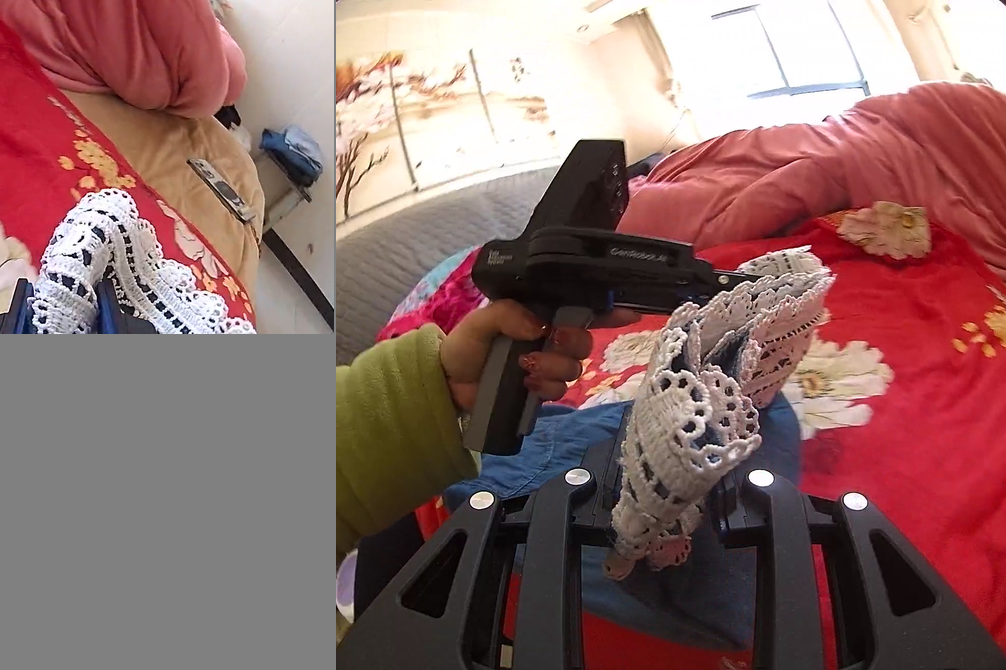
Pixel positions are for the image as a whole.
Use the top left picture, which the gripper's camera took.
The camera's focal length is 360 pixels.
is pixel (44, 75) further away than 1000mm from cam no
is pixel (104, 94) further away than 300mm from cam yes
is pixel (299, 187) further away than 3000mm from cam no
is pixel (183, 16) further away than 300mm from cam yes
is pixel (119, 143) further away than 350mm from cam yes
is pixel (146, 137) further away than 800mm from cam no
